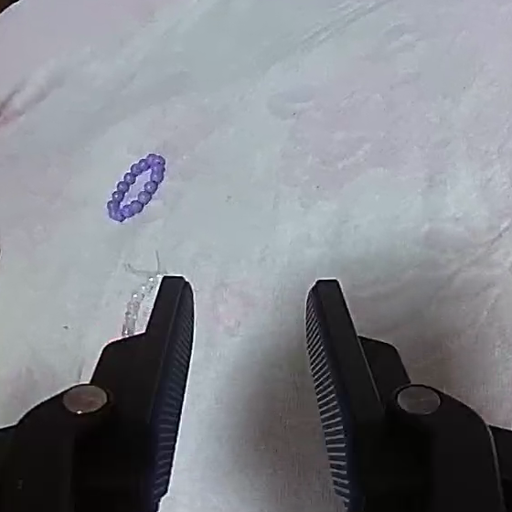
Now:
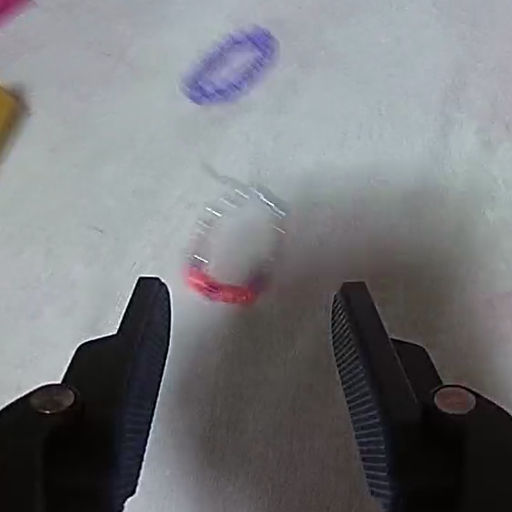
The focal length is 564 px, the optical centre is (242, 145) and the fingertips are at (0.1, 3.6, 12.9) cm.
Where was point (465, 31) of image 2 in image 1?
[294, 119]
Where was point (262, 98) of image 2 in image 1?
[160, 207]
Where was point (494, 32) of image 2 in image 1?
[314, 113]
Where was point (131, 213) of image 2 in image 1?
[83, 310]
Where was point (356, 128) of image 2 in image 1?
[220, 215]
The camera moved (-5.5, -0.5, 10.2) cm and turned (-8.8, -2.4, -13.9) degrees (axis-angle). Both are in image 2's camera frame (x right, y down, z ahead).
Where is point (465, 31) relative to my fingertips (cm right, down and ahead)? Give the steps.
In image 1: (294, 119)
Lens distortion: too large to triangulate
Estimated depth ≈ 27.0 cm
Right of the camera ≈ 11.5 cm
Down from the camera ≈ -5.9 cm
Offset = (right, down, depth) - fingertips = (11.5, -5.9, 27.0) - (0.1, 3.6, 12.9) = (11.4, -9.5, 14.1) cm
Between the fingers? no
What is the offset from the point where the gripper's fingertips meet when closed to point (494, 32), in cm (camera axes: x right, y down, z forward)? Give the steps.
In image 1: (314, 113)
Lens distortion: too large to triangulate
Estimated depth ≈ 26.0 cm
Right of the camera ≈ 12.7 cm
Down from the camera ≈ -5.7 cm
Offset = (right, down, depth) - fingertips = (12.7, -5.7, 26.0) - (0.1, 3.6, 12.9) = (12.6, -9.3, 13.1) cm
Between the fingers? no
